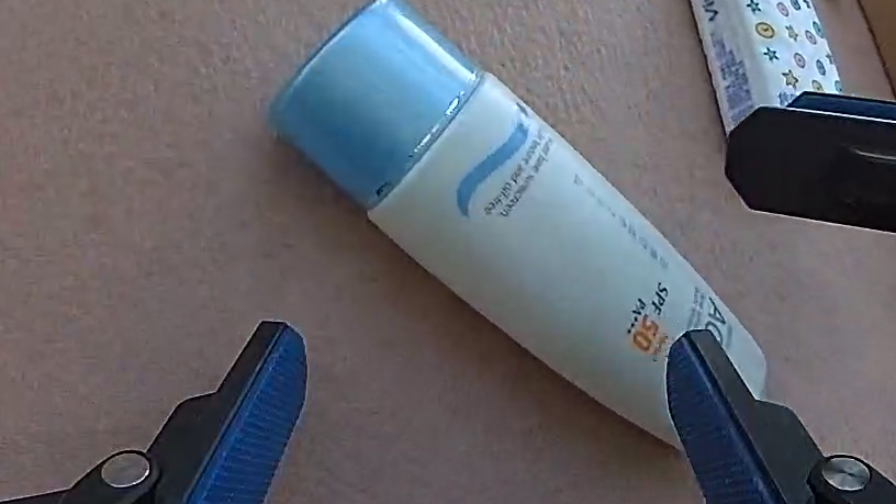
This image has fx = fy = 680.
**Question:** Report the depth value at the pale blue cap.
**Answer:** around 13.5 cm

**Question:** teleop here, will the pale blue cap fit between the pads at 6.2 cm open?
**Answer:** yes

